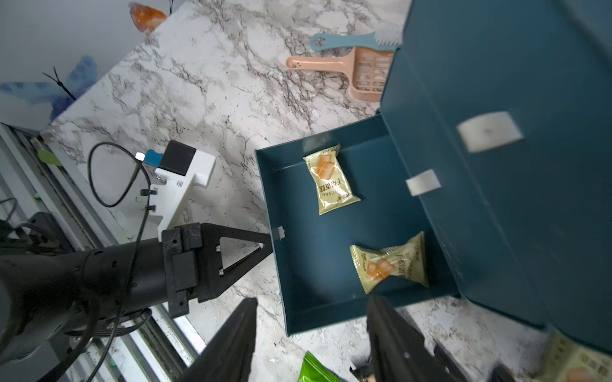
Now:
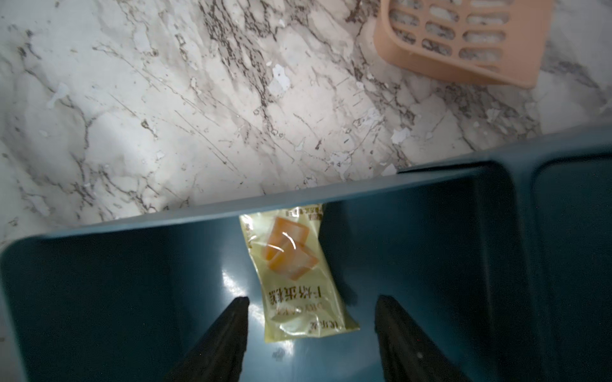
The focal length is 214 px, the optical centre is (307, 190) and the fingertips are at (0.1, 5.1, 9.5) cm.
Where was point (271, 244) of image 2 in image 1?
[318, 166]
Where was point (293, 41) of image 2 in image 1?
[318, 100]
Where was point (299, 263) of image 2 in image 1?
[330, 169]
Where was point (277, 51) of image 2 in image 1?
[313, 105]
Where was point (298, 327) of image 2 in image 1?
[333, 200]
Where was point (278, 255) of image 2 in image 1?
[321, 170]
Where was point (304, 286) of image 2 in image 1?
[333, 180]
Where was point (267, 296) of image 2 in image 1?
[319, 190]
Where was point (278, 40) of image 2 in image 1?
[313, 101]
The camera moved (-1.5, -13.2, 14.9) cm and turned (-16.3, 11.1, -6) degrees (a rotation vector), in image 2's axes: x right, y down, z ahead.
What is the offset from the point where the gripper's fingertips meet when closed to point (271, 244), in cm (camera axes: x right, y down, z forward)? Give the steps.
In image 1: (318, 166)
Lens distortion: small
Without the rotation = (318, 166) rotated by (16.3, -11.1, 6) degrees = (281, 99)
Shift in y = 99 - 244 = -145 px
Pixels from centre = 99 - 190 = -91 px
Depth = (focal length × move down - pixels from centre × move ahead) / shift = (214 × (-13.2) - (-91) × 14.9) / (-145) = (-2824.8 - (-1355.9)) / (-145) = -1468.9 / (-145) = 10.1 cm
Right of the camera = (x - centre x) × depth / focal length = (271 - 307) × 10.1 / 214 = -1.7 cm
Down from the camera = (y - centre y) × depth / focal length = (244 - 190) × 10.1 / 214 = 2.5 cm
From the fingertips = (right, down, depth) - fingertips = (-1.7, 2.5, 10.1) - (0.1, 5.1, 9.5) = (-1.8, -2.6, 0.6) cm
Between the fingers? no
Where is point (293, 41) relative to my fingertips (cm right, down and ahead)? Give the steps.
In image 1: (318, 100)
Lens distortion: small, but non-square pixels can throw off triangulation
Depth ≈ 13.0 cm
Right of the camera ≈ -0.9 cm
Down from the camera ≈ -8.4 cm
From the fingertips = (right, down, depth) - fingertips = (-0.9, -8.4, 13.0) - (0.1, 5.1, 9.5) = (-1.0, -13.5, 3.5) cm
Between the fingers? no
